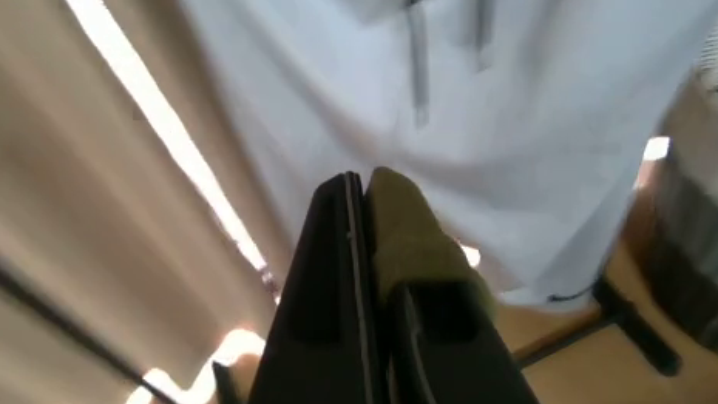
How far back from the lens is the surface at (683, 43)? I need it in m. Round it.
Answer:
0.35
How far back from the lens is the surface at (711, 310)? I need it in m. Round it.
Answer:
0.86
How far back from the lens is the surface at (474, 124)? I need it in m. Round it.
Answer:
0.45
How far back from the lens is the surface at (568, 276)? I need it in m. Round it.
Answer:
0.65
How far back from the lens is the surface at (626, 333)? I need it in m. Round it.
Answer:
0.95
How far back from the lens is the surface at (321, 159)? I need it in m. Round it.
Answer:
0.62
